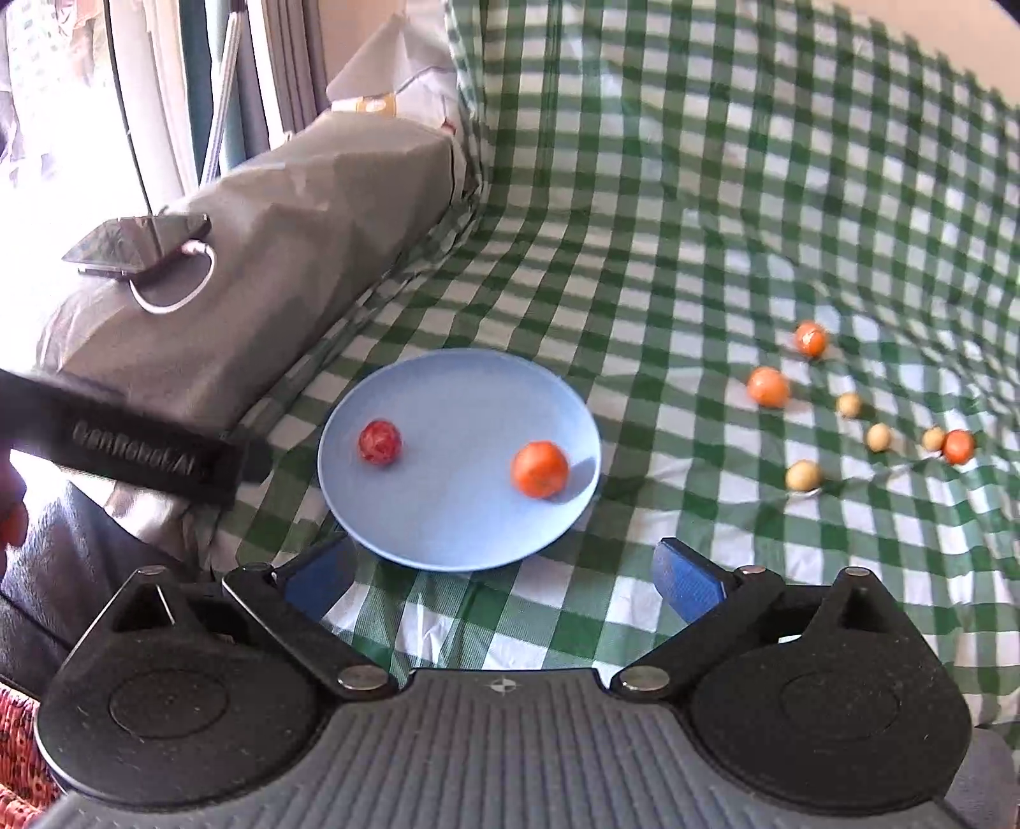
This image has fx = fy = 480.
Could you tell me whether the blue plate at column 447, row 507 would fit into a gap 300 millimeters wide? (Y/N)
Y
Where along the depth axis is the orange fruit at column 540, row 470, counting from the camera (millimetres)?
about 309 millimeters
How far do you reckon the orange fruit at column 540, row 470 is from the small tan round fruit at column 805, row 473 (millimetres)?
about 216 millimeters
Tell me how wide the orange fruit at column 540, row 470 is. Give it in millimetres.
about 38 millimeters
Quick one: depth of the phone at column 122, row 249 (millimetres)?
about 260 millimeters
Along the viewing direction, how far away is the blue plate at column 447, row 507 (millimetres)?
about 318 millimeters
